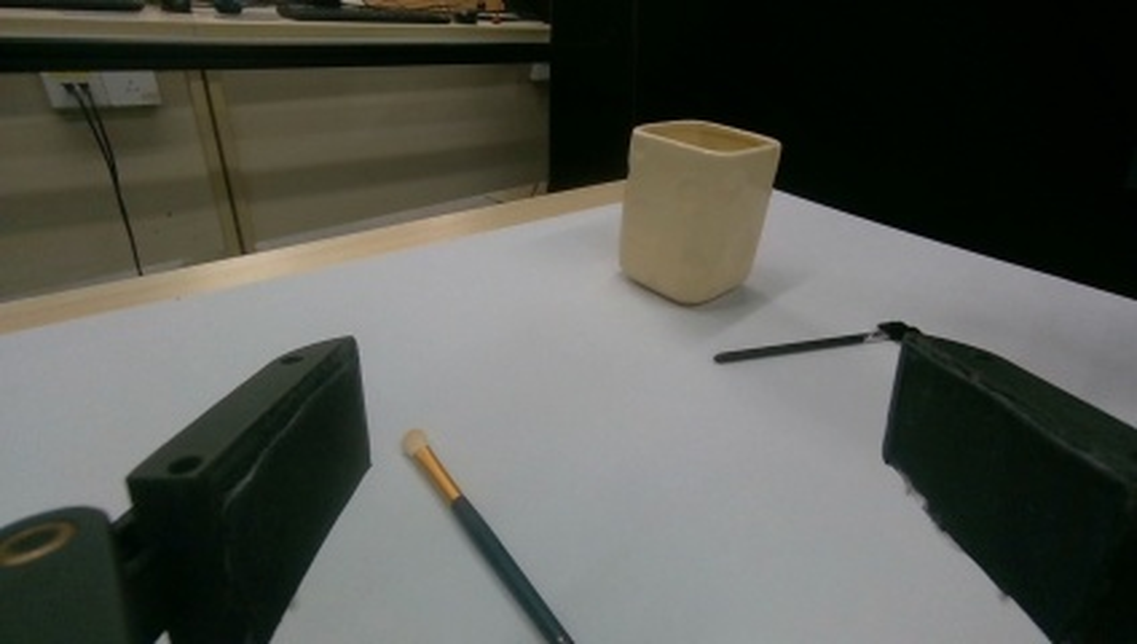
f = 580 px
Q1. open gripper how much for the cup at pixel column 701, row 165, in inches? Digits only.
A1. 3.7

Q2. What's the range from the camera to the cup at pixel column 701, row 165, in inches? Digits only.
A2. 14.1

